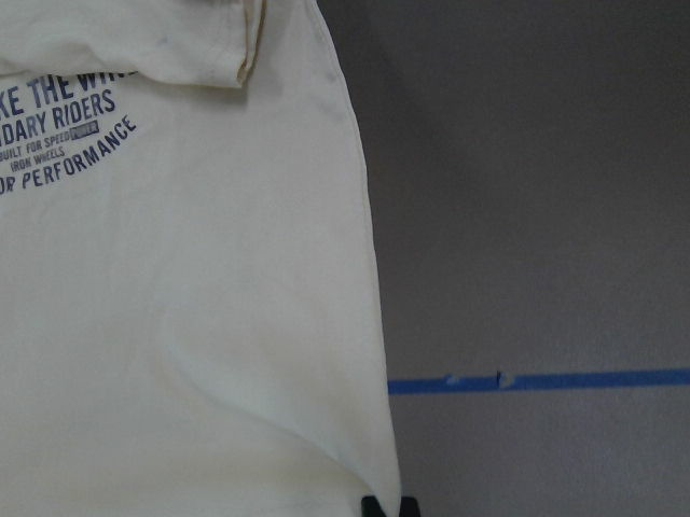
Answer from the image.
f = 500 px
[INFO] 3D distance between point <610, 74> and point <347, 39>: 5.1 inches
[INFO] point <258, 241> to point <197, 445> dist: 4.9 inches
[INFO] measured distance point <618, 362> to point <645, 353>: 0.6 inches
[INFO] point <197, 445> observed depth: 11.4 inches
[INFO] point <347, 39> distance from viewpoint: 10.1 inches
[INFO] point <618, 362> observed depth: 10.9 inches
